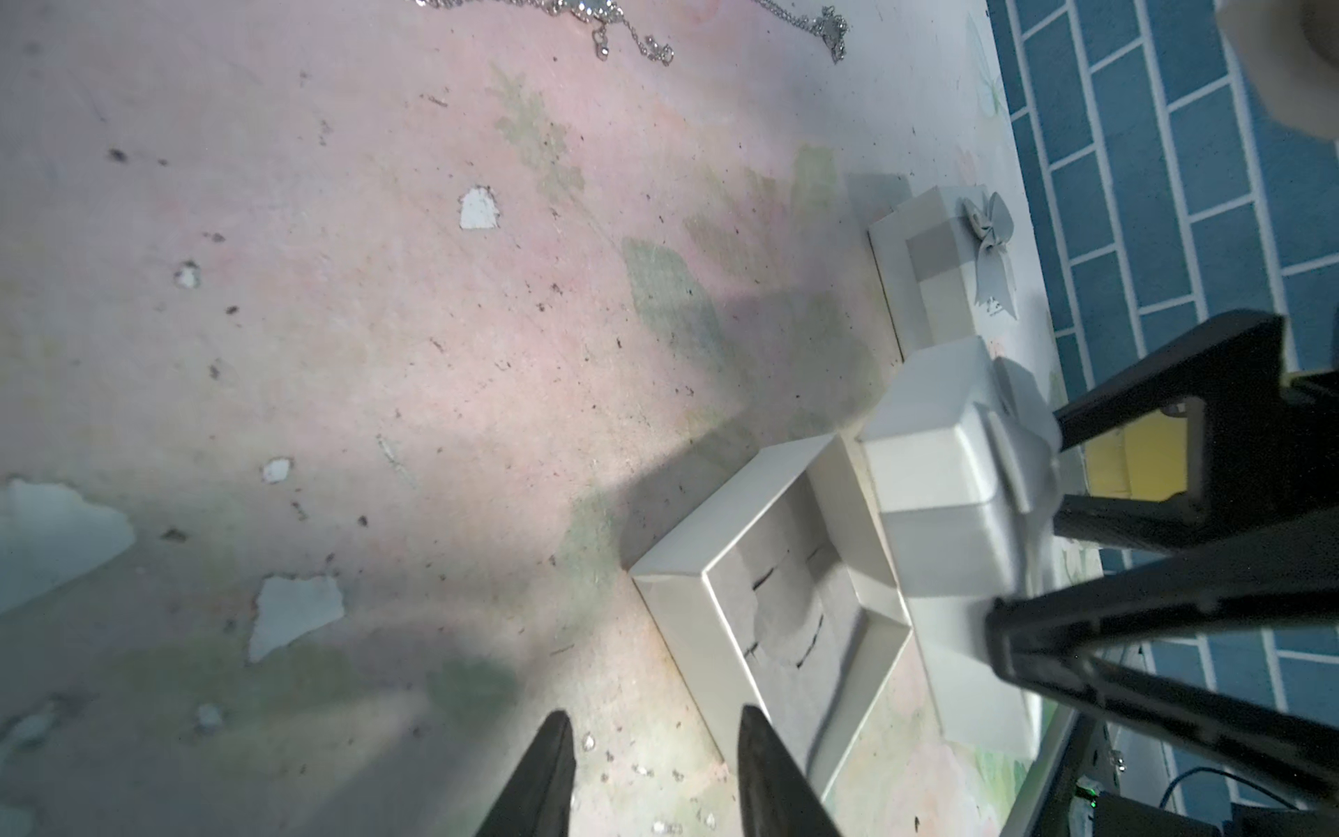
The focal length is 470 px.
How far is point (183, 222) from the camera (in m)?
0.085
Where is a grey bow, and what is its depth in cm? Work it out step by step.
Position in the image: (992, 224)
Endpoints: (987, 201), (1000, 306)
Size in the image = √((1000 − 987)² + (306 − 201)²) = 106 px
Real size ≈ 5.1 cm
Distance from the camera = focal length × real size / size in the image = 470 × 5.1 / 106 = 22.6 cm
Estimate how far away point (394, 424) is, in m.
0.101
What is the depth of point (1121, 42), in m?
0.418
